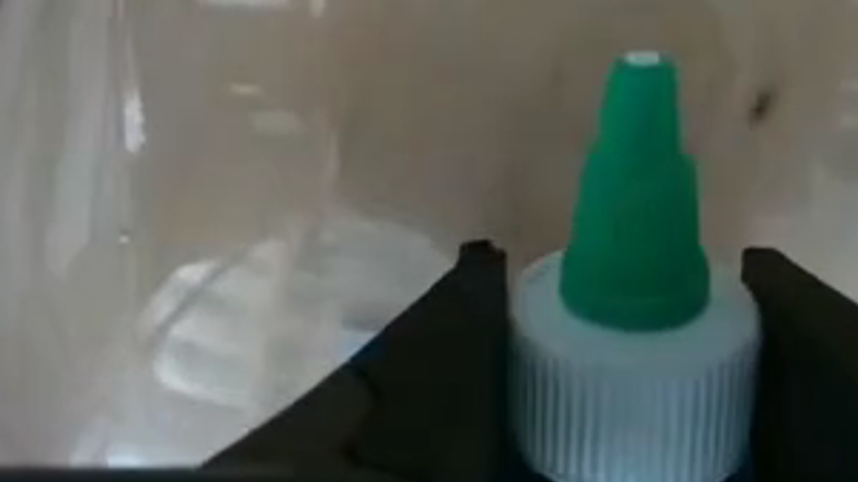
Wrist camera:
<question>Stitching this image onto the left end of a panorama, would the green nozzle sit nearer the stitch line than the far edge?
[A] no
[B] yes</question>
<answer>B</answer>
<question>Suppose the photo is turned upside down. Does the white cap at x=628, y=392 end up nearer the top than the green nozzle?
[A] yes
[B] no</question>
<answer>A</answer>
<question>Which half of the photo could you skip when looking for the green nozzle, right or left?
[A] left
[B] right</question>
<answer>A</answer>
